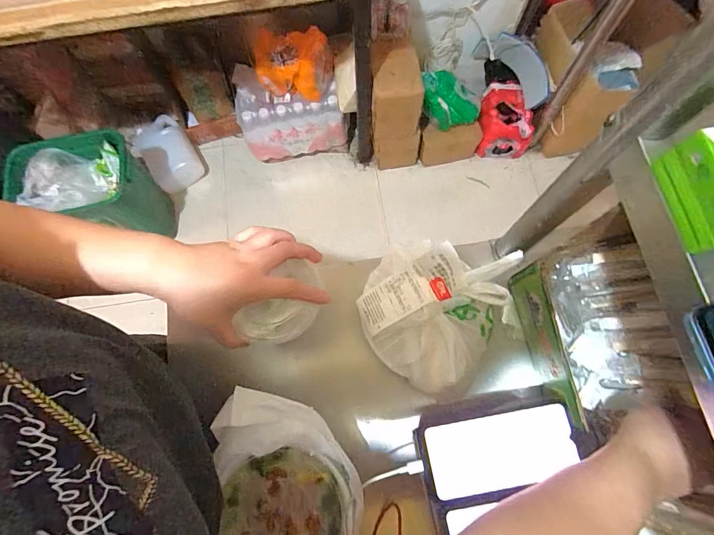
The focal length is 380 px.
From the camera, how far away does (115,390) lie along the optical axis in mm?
286

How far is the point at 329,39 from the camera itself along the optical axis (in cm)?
112.3

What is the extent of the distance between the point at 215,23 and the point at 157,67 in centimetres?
29.3

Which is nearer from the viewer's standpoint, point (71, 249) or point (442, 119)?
point (71, 249)

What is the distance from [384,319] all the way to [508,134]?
1108 millimetres

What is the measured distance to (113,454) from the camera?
0.256 meters

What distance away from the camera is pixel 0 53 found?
41.25 inches

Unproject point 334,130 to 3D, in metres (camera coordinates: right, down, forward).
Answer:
(-0.078, -0.474, 1.295)

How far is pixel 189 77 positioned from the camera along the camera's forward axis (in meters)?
1.220

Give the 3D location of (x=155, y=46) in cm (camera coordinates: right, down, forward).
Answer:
(-67.3, -73.9, 125.6)

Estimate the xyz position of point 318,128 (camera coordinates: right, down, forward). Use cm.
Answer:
(-13.0, -46.8, 126.1)

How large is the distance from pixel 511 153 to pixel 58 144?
4.704ft

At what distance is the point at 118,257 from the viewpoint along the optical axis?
1.119ft

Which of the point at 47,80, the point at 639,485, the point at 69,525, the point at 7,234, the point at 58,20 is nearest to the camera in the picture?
the point at 69,525

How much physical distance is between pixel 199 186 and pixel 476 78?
3.537 feet

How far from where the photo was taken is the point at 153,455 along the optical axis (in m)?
0.281

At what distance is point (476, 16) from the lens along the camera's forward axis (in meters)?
1.090

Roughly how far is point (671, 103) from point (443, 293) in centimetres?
26.2

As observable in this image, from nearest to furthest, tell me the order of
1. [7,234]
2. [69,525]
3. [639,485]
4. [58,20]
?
[69,525] → [639,485] → [7,234] → [58,20]

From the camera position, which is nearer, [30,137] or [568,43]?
[30,137]

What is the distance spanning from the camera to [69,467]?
231 millimetres

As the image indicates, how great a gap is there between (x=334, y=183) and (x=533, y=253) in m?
1.099
